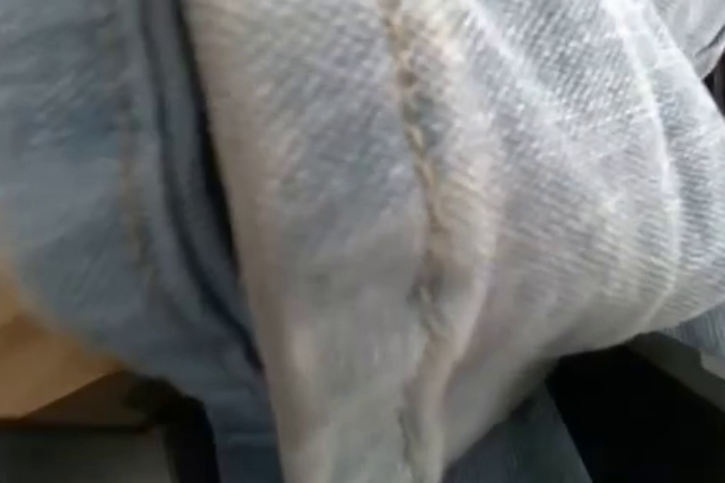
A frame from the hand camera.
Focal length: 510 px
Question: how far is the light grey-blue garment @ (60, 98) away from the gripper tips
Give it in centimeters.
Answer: That's about 7.5 centimeters.

